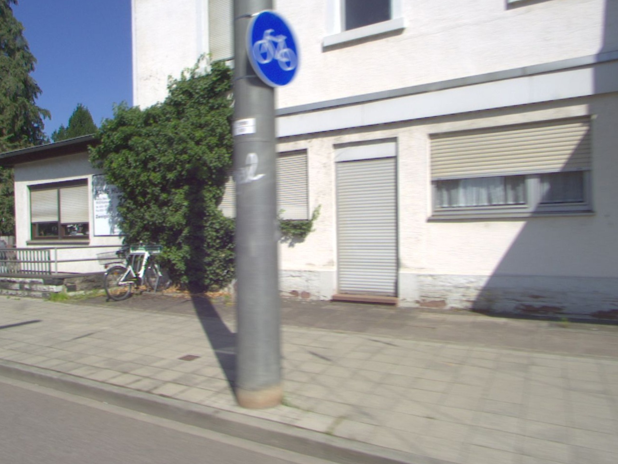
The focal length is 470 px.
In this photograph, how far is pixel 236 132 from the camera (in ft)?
30.9

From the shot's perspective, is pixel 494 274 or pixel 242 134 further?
pixel 242 134

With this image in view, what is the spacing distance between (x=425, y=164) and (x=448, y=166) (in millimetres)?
356

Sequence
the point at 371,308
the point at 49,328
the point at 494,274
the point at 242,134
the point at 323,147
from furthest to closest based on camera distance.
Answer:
the point at 242,134, the point at 323,147, the point at 371,308, the point at 494,274, the point at 49,328

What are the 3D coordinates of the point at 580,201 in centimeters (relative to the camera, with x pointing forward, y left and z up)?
(706, -377, 40)

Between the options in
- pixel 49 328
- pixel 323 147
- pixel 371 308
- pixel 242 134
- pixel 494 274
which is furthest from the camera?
pixel 242 134

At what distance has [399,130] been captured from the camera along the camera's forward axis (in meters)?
8.11

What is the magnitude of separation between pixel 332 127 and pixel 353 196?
1.24 metres

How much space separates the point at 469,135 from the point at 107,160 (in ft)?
24.7

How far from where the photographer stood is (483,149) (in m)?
7.62

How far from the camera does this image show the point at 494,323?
6937mm

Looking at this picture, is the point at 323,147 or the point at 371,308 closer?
the point at 371,308

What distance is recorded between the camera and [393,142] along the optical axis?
8158 mm

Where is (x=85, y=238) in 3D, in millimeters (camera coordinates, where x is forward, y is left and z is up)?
(11625, 5773, -155)

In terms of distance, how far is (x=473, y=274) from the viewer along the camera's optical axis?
765 centimetres

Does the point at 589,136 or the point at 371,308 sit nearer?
the point at 589,136

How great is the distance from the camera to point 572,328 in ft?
21.5

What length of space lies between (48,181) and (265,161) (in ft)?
22.7

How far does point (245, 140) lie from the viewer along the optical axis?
9.31 m

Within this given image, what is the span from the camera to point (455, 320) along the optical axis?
7091mm

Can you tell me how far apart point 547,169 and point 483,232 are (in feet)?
3.98

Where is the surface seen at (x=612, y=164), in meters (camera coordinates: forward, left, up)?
(6.91, -4.08, 0.87)

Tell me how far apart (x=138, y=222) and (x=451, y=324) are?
21.6ft
